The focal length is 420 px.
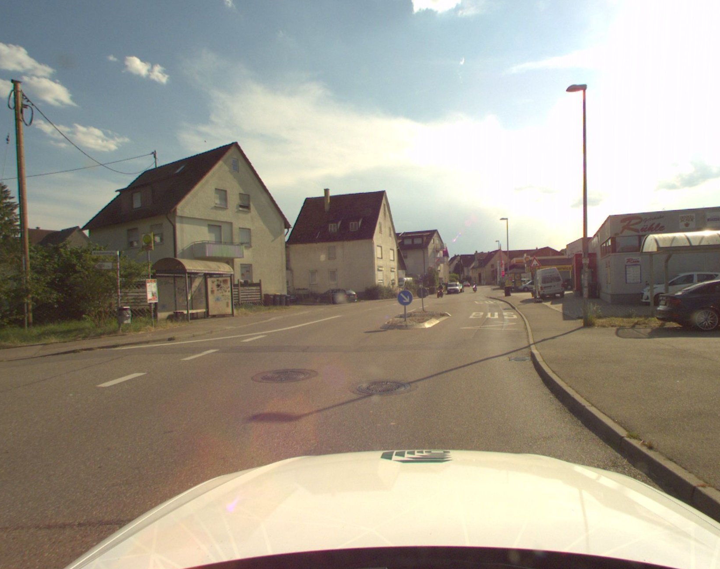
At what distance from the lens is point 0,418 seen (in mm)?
5975

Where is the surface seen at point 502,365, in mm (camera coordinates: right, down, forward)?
(2791, 1543, 7904)

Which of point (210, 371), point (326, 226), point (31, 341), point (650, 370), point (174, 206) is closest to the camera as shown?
point (650, 370)

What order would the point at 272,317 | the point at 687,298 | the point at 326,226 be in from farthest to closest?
the point at 326,226 → the point at 272,317 → the point at 687,298

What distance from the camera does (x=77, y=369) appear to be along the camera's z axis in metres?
9.56

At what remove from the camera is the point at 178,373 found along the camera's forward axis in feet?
28.2

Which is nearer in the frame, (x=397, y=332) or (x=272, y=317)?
(x=397, y=332)

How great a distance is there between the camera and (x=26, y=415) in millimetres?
6035

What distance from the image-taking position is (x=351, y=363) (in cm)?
898

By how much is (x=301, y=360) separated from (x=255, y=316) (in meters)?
14.4

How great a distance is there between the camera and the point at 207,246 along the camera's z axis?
2945 centimetres

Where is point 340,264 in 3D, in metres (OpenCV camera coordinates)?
(-1.95, -2.22, 48.12)

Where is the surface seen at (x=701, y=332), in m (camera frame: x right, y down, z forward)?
(9.17, 1.27, 10.30)

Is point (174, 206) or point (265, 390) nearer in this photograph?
point (265, 390)

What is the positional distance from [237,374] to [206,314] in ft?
46.3

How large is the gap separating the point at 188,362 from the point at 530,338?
8802 mm

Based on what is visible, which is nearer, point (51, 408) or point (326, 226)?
point (51, 408)

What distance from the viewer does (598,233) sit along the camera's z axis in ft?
93.4

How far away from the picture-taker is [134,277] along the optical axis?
1612cm

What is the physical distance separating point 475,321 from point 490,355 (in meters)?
8.92

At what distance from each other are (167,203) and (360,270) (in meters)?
21.8

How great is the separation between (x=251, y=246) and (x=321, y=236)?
1611 cm

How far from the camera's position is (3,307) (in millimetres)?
16140
